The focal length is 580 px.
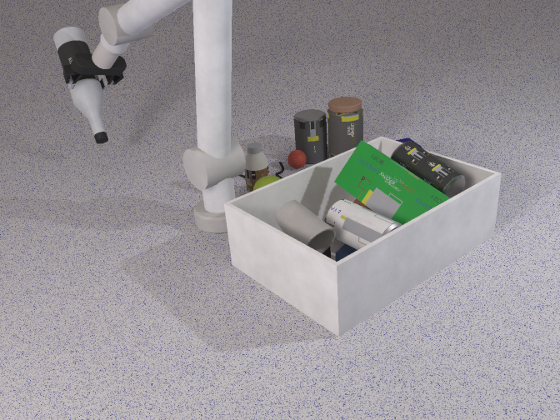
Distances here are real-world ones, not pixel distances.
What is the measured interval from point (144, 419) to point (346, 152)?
600mm

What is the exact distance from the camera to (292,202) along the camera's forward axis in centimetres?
92.0

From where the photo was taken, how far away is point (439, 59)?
2055 millimetres

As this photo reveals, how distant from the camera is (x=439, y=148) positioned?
1.373 m

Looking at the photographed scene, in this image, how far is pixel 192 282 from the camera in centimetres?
96.5

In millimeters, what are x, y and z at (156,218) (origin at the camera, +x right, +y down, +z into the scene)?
(-250, 18, 1170)

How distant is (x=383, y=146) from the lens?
114.5cm

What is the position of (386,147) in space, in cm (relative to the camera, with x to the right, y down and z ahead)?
(20.7, -12.3, 114.0)

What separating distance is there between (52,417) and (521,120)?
127.8 centimetres

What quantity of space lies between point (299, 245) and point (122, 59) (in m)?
0.814

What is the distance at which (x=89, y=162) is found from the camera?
1.463 m

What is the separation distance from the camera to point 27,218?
121.2cm

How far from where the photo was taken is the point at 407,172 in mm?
945

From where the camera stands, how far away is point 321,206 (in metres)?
1.092

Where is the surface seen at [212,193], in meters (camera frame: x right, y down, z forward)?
(-0.125, -0.030, 1.080)

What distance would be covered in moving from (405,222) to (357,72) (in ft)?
3.839

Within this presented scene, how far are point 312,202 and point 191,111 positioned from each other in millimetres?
814

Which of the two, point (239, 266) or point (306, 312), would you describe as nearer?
point (306, 312)

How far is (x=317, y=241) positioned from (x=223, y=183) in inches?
9.42

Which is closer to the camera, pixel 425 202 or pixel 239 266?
pixel 425 202
